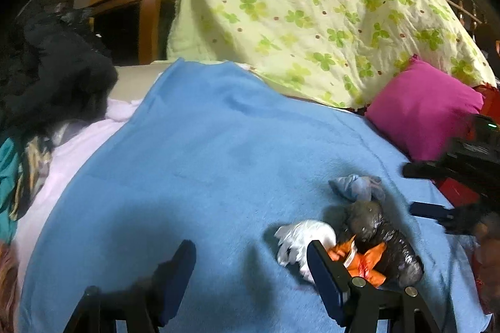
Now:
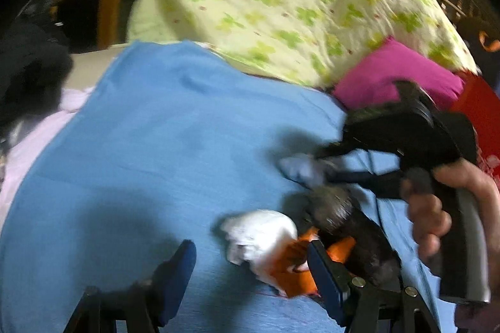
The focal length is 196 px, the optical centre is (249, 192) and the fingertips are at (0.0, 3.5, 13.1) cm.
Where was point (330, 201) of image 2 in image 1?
[364, 214]
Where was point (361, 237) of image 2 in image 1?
[390, 246]
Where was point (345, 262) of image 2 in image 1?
[377, 267]
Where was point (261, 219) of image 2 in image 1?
[309, 226]
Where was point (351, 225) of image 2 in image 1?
[381, 235]
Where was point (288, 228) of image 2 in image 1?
[329, 235]
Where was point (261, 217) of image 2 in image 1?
[309, 225]
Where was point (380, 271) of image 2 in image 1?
[406, 275]
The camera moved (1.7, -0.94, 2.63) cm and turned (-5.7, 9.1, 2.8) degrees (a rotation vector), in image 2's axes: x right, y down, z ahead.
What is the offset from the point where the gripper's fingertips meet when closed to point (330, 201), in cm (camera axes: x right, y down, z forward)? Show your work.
Match in image 1: (364, 214)
Lens distortion: too large to triangulate
Estimated depth ≈ 16.1 cm
Right of the camera ≈ 7.0 cm
Down from the camera ≈ 0.9 cm
Offset = (right, down, depth) - fingertips = (7.0, 0.9, 16.1) - (0.0, 3.5, 13.1) = (7.0, -2.6, 3.0) cm
Would closing now pinch that exact spot? no
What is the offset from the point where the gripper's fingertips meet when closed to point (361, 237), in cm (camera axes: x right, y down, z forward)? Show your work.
Match in image 1: (390, 246)
Lens distortion: too large to triangulate
Estimated depth ≈ 14.2 cm
Right of the camera ≈ 9.4 cm
Down from the camera ≈ 3.8 cm
Offset = (right, down, depth) - fingertips = (9.4, 3.8, 14.2) - (0.0, 3.5, 13.1) = (9.4, 0.3, 1.1) cm
Would closing now pinch that exact spot? no
